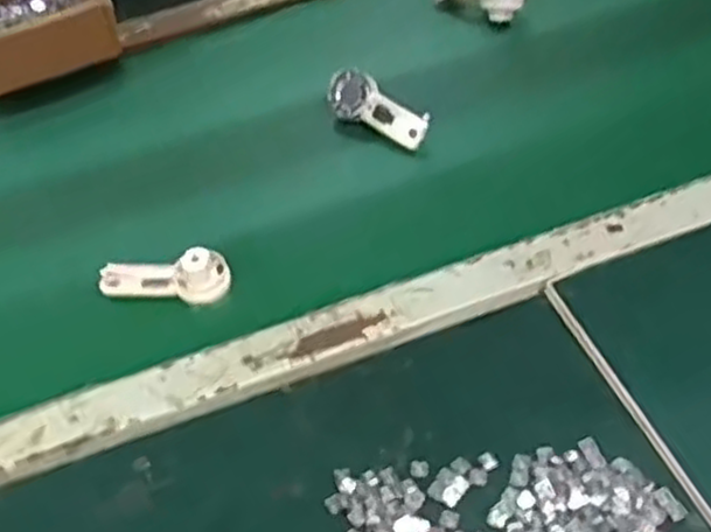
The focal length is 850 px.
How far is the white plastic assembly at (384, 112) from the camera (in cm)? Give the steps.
Edges: (329, 85), (426, 133)
Real size ≈ 9.1 cm
Size in pixels = √((426 − 329)² + (133 − 85)²) = 108 px
Depth = focal length × real size / size in pixels = 850 × 9.1 / 108 = 71.6 cm
